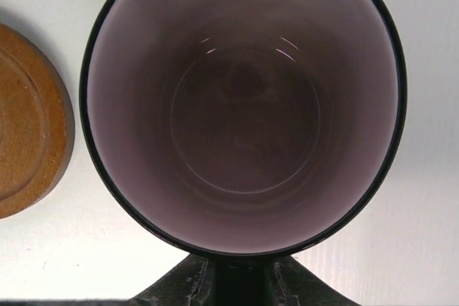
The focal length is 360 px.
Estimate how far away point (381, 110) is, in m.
0.106
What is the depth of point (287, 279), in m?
0.090
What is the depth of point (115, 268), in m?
0.218
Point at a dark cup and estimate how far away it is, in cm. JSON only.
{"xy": [243, 86], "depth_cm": 15.9}
